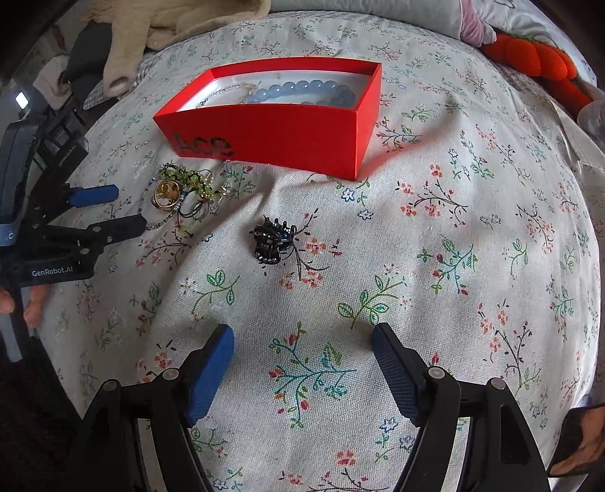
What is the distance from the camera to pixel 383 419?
9.7cm

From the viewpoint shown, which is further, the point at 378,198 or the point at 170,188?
the point at 170,188

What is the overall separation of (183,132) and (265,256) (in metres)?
0.14

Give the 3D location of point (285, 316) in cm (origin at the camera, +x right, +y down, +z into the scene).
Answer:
(-0.9, 2.6, 11.9)

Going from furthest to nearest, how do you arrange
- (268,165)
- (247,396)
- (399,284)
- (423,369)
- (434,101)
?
(434,101) > (268,165) > (399,284) > (247,396) > (423,369)

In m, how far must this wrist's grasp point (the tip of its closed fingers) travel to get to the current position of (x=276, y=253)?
0.05

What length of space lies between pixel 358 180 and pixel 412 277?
0.07 meters

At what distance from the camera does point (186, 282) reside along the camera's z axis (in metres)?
0.12

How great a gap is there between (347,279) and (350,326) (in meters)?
0.03

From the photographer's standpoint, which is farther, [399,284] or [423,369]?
[399,284]

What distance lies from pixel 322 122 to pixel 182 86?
327 mm

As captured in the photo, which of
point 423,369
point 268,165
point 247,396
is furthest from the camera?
point 268,165

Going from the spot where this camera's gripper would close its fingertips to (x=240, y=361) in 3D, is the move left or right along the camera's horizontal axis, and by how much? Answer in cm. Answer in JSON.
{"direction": "left", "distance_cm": 3.4}

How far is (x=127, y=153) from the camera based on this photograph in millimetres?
208

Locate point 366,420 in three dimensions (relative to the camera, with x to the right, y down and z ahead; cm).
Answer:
(3.2, 7.9, 9.8)

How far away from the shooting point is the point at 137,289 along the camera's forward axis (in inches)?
5.45

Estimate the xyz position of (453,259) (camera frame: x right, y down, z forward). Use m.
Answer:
(0.095, -0.005, 0.126)

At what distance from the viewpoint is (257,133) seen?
13.6 centimetres

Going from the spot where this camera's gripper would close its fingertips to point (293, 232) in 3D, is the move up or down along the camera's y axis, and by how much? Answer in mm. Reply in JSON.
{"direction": "up", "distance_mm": 56}

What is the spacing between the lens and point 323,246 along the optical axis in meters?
0.14

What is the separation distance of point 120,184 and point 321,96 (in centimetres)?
23.0

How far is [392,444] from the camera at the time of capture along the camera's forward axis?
0.09m

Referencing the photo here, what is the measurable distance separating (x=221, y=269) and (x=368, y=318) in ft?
0.29

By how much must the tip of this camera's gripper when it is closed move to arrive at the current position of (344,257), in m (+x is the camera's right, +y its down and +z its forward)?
(0.022, -0.042, 0.003)

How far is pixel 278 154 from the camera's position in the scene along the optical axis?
0.497 ft

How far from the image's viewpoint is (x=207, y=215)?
6.44 inches
